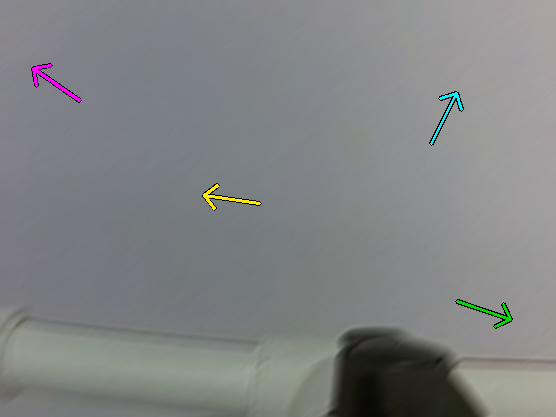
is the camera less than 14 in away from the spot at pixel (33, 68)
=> no
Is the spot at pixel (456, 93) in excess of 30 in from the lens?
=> no
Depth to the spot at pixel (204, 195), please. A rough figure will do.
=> Depth: 23 in.
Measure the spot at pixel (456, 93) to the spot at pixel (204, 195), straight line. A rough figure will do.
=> Best guess: 9 in.
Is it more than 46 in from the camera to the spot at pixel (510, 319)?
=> no
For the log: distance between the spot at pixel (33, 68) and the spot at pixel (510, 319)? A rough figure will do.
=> Roughly 20 in.
